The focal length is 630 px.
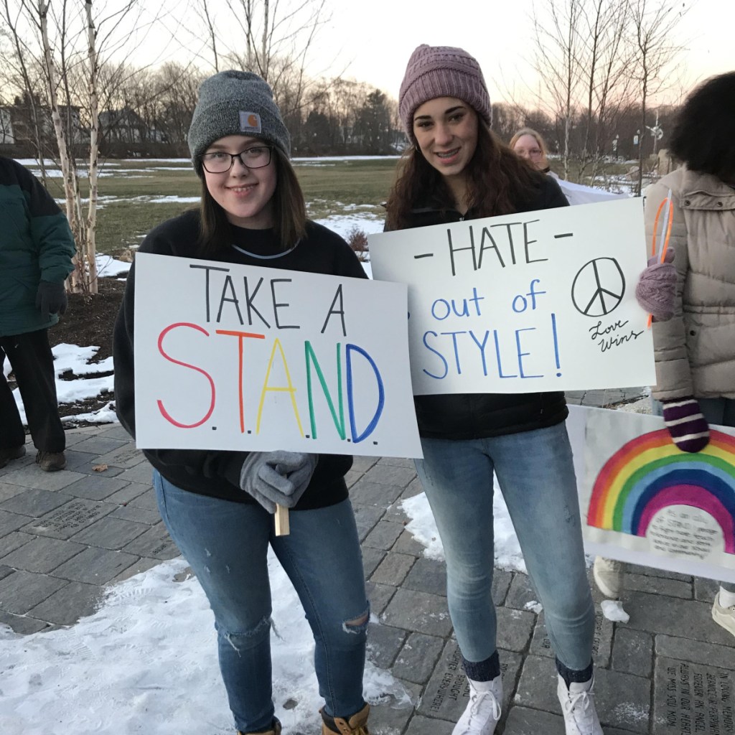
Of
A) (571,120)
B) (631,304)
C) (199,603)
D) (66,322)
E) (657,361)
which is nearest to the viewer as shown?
(631,304)

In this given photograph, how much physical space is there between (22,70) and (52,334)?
9.55 feet

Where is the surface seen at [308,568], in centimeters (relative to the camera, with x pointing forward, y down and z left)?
(174, 55, 16)

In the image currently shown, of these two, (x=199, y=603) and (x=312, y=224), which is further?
(x=199, y=603)

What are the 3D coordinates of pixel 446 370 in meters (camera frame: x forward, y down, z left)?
(1.77, 0.01, -0.22)

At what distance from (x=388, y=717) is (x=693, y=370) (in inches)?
61.2

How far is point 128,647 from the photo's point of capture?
2.45 metres

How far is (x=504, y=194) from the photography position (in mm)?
1715

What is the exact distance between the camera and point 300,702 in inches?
86.3

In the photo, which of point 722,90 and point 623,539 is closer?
point 722,90

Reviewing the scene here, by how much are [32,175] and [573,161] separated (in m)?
11.4

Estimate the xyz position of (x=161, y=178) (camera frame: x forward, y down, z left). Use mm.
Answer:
(29953, -8942, 9756)

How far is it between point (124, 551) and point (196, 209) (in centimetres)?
214

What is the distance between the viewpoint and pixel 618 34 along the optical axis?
8.34m

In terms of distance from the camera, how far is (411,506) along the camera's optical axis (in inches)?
141

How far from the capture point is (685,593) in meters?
2.70

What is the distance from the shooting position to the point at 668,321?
2035 mm

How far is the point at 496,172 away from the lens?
1.71m

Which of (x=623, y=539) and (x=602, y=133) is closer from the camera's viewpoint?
(x=623, y=539)

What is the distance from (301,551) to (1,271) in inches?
132

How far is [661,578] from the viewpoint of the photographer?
9.18ft

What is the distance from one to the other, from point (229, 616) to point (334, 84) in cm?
895

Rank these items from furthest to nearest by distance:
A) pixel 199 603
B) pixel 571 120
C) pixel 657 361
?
pixel 571 120, pixel 199 603, pixel 657 361
